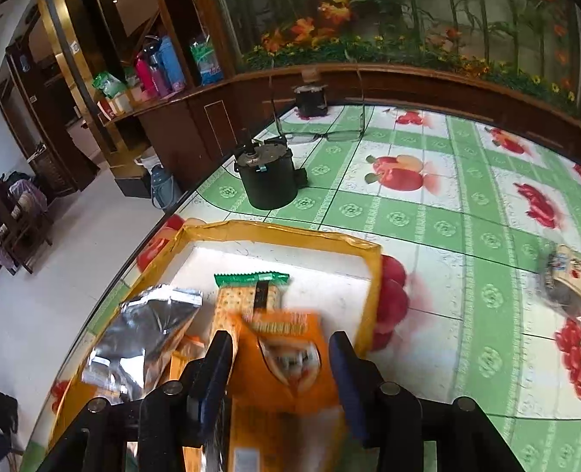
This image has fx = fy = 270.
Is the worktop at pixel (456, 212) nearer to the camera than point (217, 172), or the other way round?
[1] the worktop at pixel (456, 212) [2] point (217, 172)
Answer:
[1] the worktop at pixel (456, 212)
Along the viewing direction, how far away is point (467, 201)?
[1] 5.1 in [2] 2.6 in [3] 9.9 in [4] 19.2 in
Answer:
[3] 9.9 in
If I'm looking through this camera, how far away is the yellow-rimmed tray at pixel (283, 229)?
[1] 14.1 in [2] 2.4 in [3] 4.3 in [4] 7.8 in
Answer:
[4] 7.8 in
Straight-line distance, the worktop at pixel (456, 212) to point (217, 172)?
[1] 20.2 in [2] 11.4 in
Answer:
[2] 11.4 in
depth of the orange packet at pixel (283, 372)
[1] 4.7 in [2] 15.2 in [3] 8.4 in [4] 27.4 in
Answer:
[1] 4.7 in
